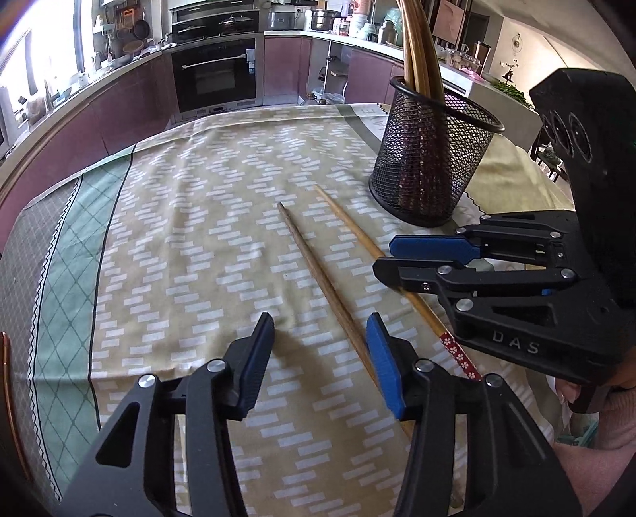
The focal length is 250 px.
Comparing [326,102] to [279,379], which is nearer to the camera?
[279,379]

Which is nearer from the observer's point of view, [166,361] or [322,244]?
[166,361]

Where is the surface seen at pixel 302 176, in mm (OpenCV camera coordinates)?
(-15, -70, 204)

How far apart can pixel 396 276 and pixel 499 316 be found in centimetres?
7.2

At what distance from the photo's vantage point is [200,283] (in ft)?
0.448

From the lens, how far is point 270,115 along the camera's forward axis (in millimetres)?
266

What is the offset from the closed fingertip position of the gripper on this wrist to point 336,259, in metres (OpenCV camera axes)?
(0.011, -0.033, 0.026)

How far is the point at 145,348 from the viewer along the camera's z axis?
0.351ft

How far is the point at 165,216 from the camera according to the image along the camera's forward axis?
0.538ft

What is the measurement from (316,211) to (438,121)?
108mm

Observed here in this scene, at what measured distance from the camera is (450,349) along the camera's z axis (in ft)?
0.410

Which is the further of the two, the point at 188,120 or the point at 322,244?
the point at 188,120

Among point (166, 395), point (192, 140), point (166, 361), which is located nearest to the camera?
point (166, 395)

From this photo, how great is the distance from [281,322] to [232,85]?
241.2 centimetres

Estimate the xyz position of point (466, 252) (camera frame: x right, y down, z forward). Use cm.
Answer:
(8.6, -0.3, 12.6)

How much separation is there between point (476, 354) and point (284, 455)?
12.7 centimetres

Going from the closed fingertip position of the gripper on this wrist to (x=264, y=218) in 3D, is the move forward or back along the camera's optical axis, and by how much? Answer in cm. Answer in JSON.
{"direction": "forward", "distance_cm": 4.1}

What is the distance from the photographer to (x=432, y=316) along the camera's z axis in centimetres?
13.6

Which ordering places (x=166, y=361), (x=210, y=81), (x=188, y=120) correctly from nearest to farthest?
(x=166, y=361) < (x=210, y=81) < (x=188, y=120)

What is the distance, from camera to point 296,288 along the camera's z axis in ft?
0.468

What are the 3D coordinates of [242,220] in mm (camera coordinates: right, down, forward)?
(-55, -27, 169)

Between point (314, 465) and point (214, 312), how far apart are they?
0.322 feet

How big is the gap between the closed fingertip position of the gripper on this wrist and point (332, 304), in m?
0.013

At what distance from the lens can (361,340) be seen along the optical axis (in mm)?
127

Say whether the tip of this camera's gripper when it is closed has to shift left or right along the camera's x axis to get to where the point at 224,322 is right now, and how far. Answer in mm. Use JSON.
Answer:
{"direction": "left", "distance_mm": 52}

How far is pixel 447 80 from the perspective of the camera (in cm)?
53.9

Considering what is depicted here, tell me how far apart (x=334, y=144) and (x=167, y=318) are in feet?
0.740
